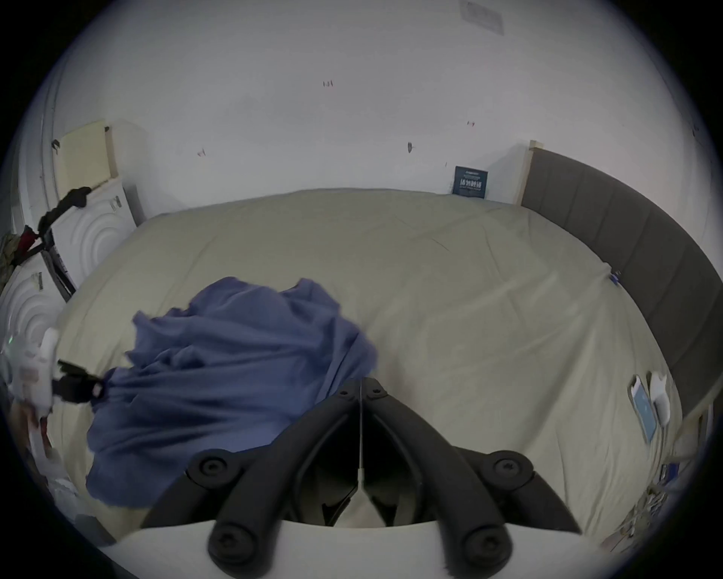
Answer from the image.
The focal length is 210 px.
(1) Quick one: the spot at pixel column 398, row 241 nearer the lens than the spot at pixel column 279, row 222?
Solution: yes
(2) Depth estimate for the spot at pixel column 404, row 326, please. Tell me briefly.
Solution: 10.9 inches.
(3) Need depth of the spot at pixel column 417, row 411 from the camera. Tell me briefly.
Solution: 7.6 inches or so.
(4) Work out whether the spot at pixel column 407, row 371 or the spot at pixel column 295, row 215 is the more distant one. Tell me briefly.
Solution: Probably the spot at pixel column 295, row 215.
